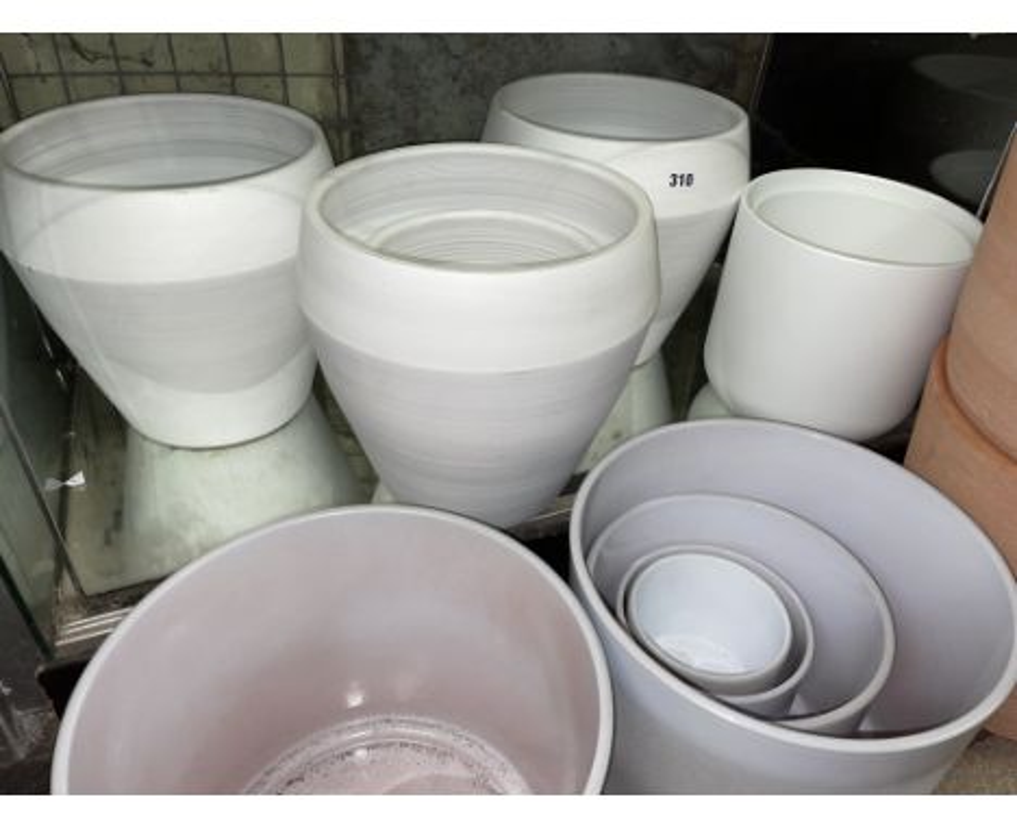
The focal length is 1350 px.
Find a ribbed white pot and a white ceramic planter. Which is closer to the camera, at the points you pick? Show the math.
Ribbed white pot: pixel (479, 313), depth: about 84.1 cm
White ceramic planter: pixel (344, 663), depth: about 100.0 cm
Comparison: 84.1 < 100.0
Answer: ribbed white pot
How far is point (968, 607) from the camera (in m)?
0.932
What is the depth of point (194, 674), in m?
0.910
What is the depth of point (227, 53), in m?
1.207
